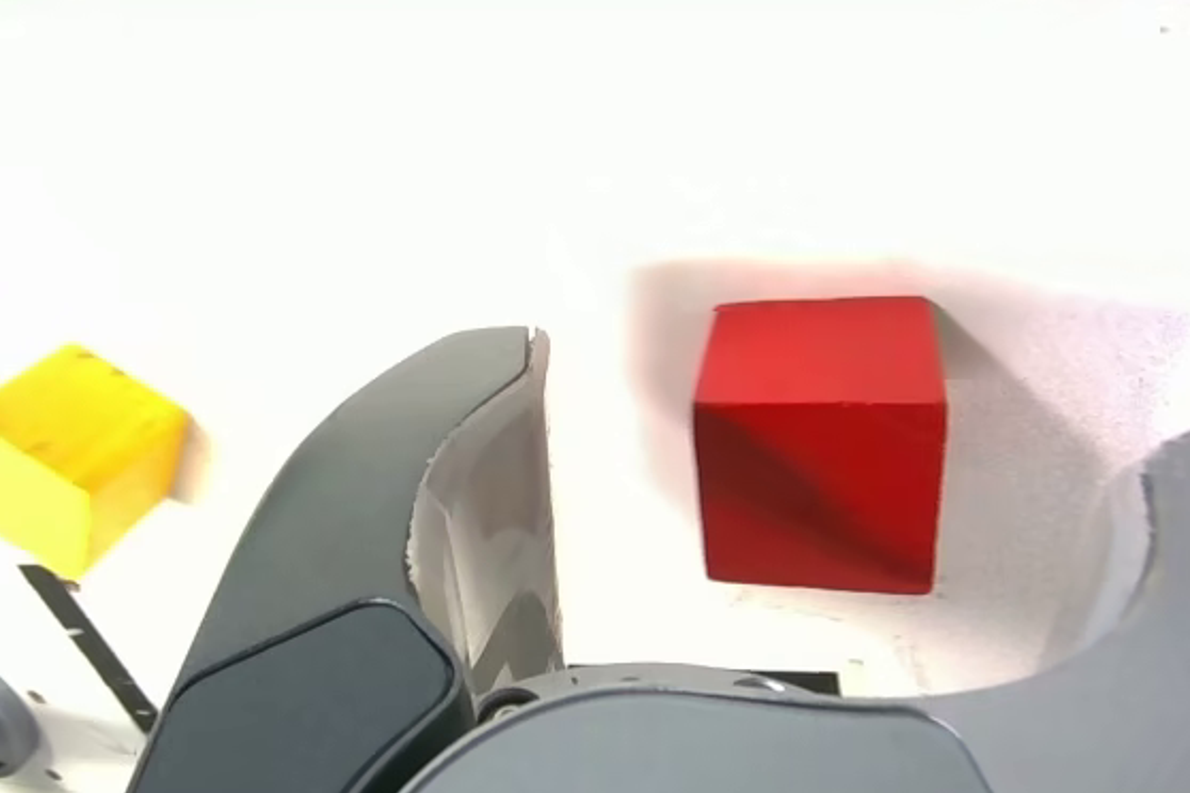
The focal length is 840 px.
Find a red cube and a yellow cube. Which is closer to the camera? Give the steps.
Red cube: pixel (817, 403), depth ~ 12.3 cm
Yellow cube: pixel (69, 450), depth ~ 21.0 cm
Comparison: 12.3 < 21.0
Closer to the camera: red cube
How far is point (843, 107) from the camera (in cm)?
14.5
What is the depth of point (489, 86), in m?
0.161
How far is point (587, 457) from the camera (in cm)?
20.3
